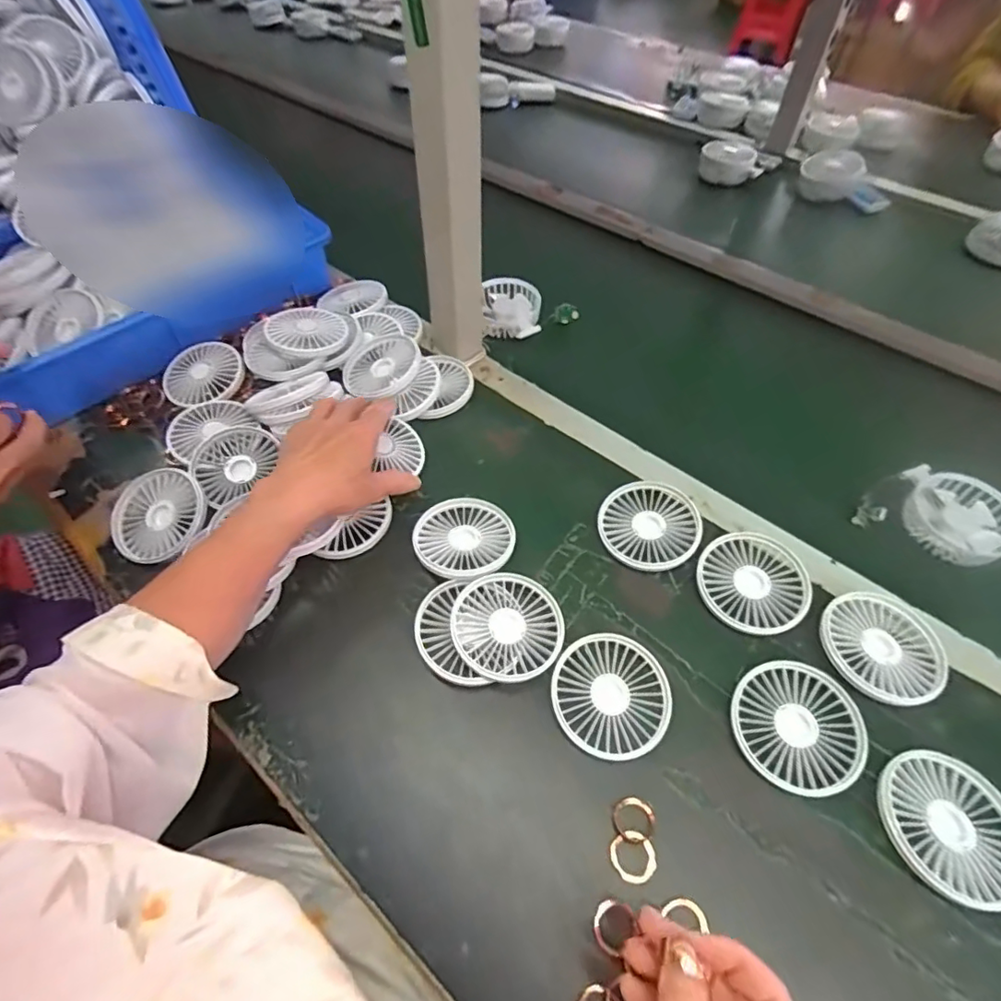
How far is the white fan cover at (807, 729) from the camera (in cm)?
39.5
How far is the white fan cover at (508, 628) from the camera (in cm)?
43.1
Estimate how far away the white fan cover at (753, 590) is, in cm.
45.8
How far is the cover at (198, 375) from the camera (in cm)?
59.9
